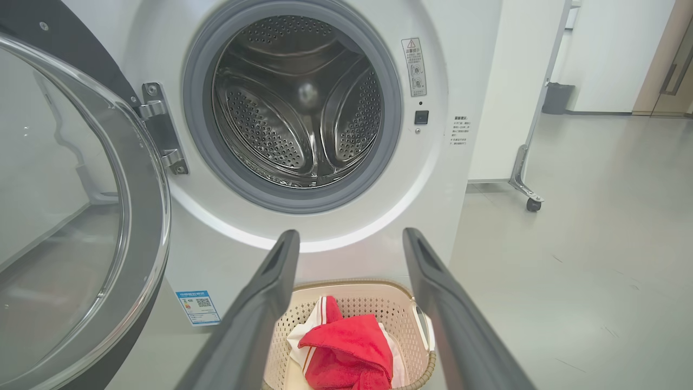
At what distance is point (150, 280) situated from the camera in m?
0.275

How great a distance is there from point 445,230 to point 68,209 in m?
0.547

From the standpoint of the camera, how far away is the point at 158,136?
391 mm

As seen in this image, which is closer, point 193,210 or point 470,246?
point 193,210

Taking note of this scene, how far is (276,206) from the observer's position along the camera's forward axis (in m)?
0.477

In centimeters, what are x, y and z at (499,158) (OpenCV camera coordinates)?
(67.2, -21.6, 115.6)

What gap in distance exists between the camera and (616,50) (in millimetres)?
2211

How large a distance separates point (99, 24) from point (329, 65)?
1.467ft

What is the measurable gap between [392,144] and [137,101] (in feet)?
1.196

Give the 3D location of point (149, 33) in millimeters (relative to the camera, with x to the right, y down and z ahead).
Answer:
(-256, -225, 327)

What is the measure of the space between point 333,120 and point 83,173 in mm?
564

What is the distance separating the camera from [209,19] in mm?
336

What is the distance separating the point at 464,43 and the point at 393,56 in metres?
0.099

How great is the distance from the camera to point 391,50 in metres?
0.370

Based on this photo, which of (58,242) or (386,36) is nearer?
(58,242)

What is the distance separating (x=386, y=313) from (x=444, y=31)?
20.35 inches

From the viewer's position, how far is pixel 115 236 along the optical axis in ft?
0.983

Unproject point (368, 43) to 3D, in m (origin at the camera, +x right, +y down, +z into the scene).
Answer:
(0.030, -0.230, 0.363)

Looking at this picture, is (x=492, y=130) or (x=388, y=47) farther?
(x=492, y=130)

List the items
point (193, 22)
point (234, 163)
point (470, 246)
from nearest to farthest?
point (193, 22) → point (234, 163) → point (470, 246)

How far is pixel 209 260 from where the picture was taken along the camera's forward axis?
0.501 m

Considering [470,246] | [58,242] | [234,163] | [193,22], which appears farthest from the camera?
[470,246]

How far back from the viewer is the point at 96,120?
24.8cm
